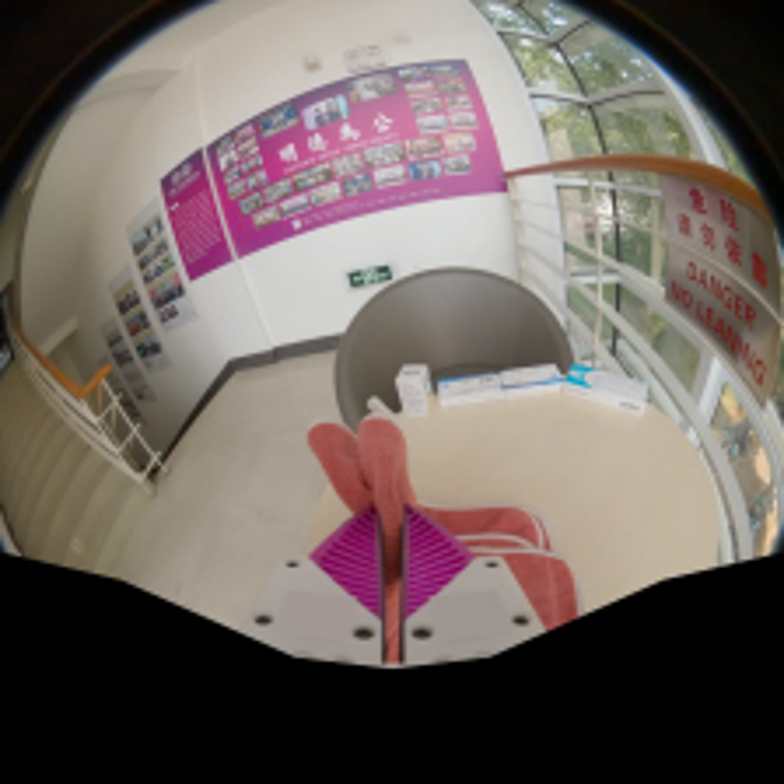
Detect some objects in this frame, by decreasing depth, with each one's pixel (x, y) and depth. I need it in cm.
1. purple wall poster: [166, 292]; 247.3 cm
2. green exit sign: [376, 274]; 225.4 cm
3. purple wall poster: [190, 204]; 189.3 cm
4. gray chair: [449, 323]; 110.6 cm
5. small white box: [481, 386]; 50.7 cm
6. small white box: [414, 379]; 48.8 cm
7. small white box: [540, 379]; 48.0 cm
8. small white box: [610, 390]; 40.7 cm

